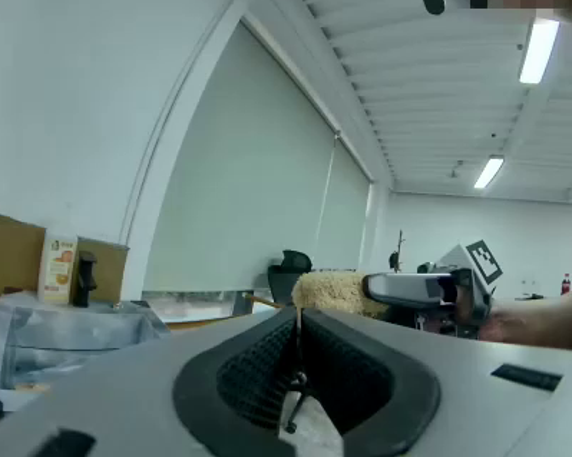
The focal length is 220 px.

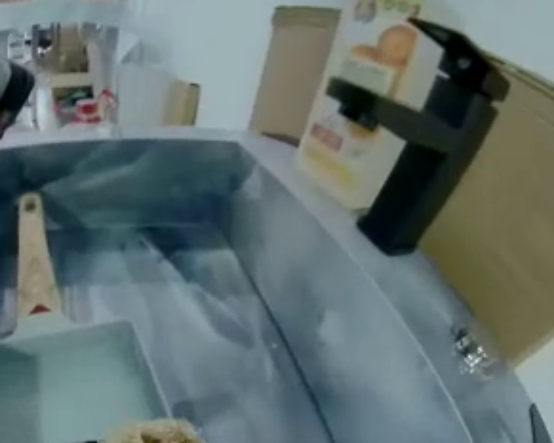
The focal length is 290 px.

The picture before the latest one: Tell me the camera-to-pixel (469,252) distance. The depth is 20.9 cm.
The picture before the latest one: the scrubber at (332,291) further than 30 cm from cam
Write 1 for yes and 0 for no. 0
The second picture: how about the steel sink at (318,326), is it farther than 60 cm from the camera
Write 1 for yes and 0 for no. 0
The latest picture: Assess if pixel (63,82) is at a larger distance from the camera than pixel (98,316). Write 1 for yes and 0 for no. 1
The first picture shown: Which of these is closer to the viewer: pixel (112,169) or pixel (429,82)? That's pixel (112,169).
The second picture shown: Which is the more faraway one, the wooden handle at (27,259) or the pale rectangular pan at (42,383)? I'd go with the wooden handle.
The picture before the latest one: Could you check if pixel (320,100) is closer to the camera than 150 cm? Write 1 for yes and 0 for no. 0
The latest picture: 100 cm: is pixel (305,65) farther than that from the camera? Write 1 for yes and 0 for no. 0
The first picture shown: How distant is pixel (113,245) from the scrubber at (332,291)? Roughly 83.3 cm in a straight line.
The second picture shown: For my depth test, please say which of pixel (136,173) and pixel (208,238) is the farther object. Pixel (208,238) is deeper.
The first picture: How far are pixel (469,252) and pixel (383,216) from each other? About 426.7 cm.
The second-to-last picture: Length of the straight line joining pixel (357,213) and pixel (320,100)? About 204.7 cm apart.
